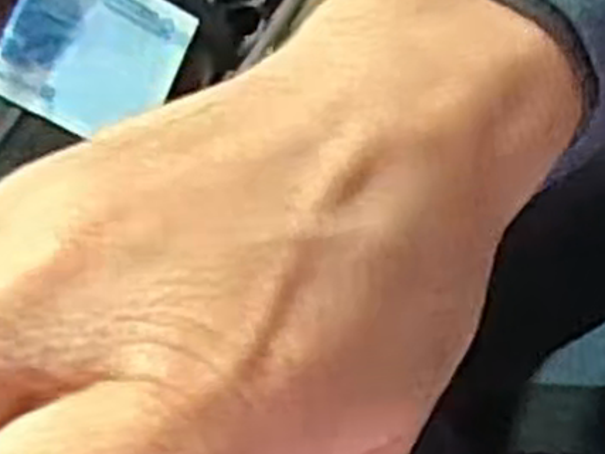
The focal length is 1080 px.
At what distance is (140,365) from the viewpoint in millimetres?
149

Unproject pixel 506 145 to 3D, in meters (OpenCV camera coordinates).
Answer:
(0.040, -0.016, 0.214)

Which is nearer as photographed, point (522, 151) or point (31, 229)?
point (31, 229)

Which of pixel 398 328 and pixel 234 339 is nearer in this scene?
pixel 234 339

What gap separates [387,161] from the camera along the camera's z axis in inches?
7.54

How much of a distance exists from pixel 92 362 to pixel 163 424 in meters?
0.015

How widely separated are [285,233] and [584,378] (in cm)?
30.0

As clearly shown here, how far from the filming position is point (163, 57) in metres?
0.448

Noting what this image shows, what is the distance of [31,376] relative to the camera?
0.151m

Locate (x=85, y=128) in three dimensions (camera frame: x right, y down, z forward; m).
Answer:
(-0.086, -0.039, 0.429)

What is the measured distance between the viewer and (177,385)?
5.78 inches

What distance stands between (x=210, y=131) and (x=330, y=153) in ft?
0.070

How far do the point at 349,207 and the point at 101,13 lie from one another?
285 mm

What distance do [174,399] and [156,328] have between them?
1.1 cm

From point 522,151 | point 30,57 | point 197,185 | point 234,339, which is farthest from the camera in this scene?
point 30,57

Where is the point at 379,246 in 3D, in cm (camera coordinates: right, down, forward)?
(1.3, 0.3, 17.7)

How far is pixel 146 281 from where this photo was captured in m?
0.155

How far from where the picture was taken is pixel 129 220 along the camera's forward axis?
0.526 feet

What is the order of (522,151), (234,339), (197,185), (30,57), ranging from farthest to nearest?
(30,57)
(522,151)
(197,185)
(234,339)

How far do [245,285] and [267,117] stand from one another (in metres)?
0.046

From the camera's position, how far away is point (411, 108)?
20.2 cm

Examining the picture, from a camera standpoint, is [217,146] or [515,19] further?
[515,19]

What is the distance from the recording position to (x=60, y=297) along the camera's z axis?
15.3 cm
